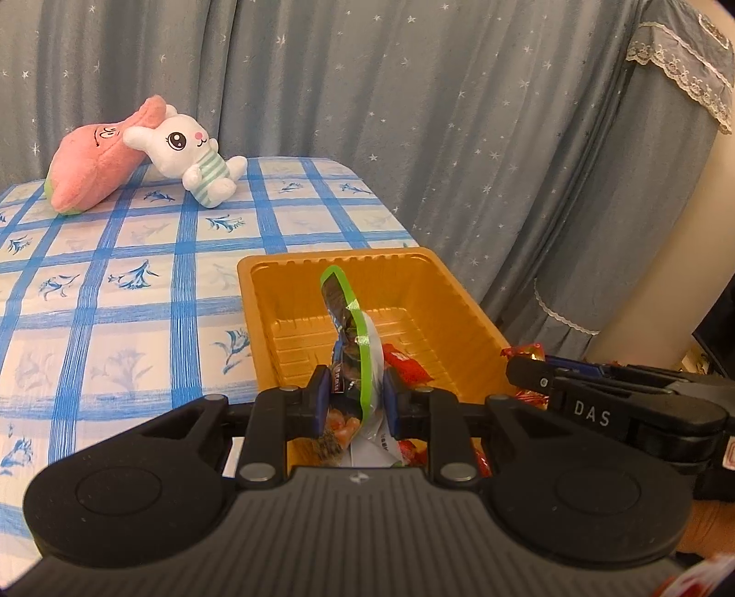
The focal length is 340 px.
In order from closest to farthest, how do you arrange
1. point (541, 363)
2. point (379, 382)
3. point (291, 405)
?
point (291, 405) < point (379, 382) < point (541, 363)

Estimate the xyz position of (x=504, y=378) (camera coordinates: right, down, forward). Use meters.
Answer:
(0.126, 0.076, 0.271)

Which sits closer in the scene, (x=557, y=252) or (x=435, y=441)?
(x=435, y=441)

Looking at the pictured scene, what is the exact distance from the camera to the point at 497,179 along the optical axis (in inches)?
38.82

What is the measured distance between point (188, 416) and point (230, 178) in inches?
18.47

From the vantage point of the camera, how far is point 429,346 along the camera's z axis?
13.97 inches

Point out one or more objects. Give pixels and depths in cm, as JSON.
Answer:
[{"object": "blue-checked cloth", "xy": [115, 276], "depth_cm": 32.6}, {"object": "pink plush", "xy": [92, 170], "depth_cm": 35.3}, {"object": "green-edged snack bag", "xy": [356, 340], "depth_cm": 14.3}, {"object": "white bunny plush", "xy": [193, 156], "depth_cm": 41.2}, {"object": "orange plastic tray", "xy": [450, 294], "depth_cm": 33.8}]

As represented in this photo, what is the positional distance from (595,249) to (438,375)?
97.0cm

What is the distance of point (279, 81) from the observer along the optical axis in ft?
1.862

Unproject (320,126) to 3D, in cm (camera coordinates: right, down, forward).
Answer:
(-8.9, -38.2, 73.3)

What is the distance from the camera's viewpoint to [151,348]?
0.902 ft

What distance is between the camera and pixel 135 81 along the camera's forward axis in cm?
52.9

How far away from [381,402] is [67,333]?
1.075 ft

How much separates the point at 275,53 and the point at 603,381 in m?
0.687

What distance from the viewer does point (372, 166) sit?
2.735 ft

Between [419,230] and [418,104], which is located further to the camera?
[419,230]

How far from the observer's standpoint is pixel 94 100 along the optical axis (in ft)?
1.555

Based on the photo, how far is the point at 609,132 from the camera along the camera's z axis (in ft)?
2.685
